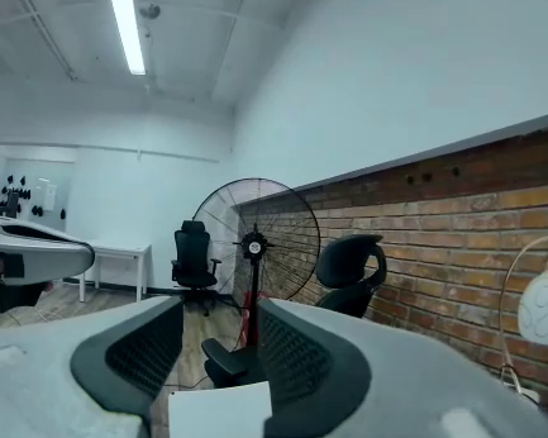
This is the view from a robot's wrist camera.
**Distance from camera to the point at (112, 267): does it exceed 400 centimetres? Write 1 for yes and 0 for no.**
0

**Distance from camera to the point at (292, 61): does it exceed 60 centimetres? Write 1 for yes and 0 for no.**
1

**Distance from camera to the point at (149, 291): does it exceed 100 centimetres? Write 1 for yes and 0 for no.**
1

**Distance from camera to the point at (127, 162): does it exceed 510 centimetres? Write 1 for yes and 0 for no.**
0

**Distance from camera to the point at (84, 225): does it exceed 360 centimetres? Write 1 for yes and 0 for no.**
0

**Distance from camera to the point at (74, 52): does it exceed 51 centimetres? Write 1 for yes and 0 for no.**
1

